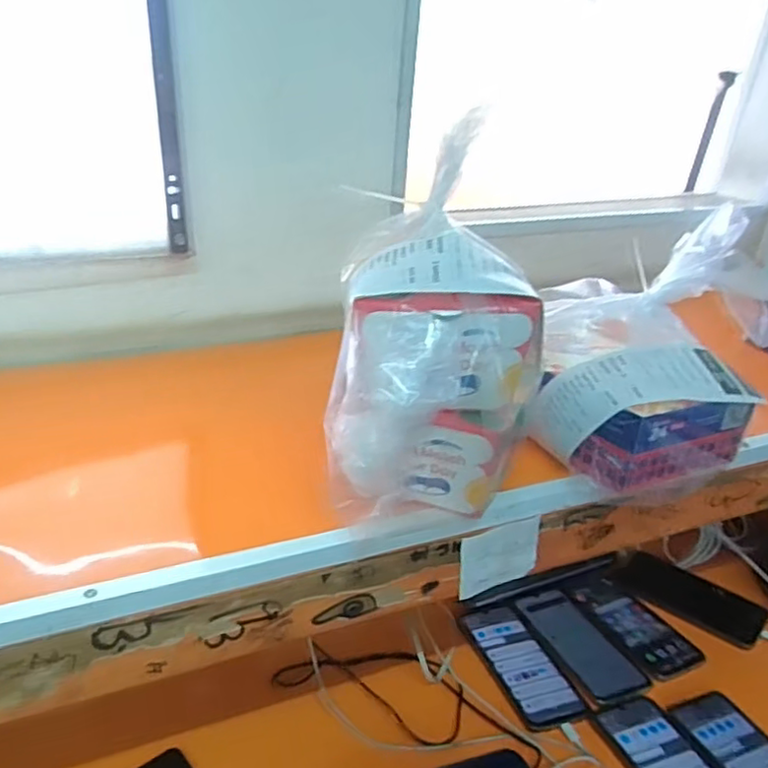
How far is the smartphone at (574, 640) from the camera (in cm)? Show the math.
Edges: (526, 597), (625, 698)
Physical size parallel to the image plane ≈ 17.2 cm
Apparent size = √((625 - 526)² + (698 - 597)²) = 141 px
Focal length ≈ 640 px
Depth = focal length · physical size / apparent size = 640 · 17.2 / 141 = 78.1 cm
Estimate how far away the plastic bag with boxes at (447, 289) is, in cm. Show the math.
Edges: (473, 109), (420, 508)
Physical size parallel to the image plane ≈ 23.1 cm
Apparent size = √((473 - 420)² + (508 - 109)²) = 403 px
Depth = focal length · physical size / apparent size = 640 · 23.1 / 403 = 36.7 cm
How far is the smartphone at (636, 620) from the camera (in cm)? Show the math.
Edges: (574, 581), (685, 672)
Physical size parallel to the image plane ≈ 18.2 cm
Apparent size = √((685 - 574)² + (672 - 581)²) = 144 px
Depth = focal length · physical size / apparent size = 640 · 18.2 / 144 = 80.9 cm
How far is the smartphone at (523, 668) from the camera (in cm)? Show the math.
Edges: (479, 609), (562, 725)
Physical size parallel to the image plane ≈ 16.6 cm
Apparent size = √((562 - 479)² + (725 - 609)²) = 143 px
Depth = focal length · physical size / apparent size = 640 · 16.6 / 143 = 74.3 cm
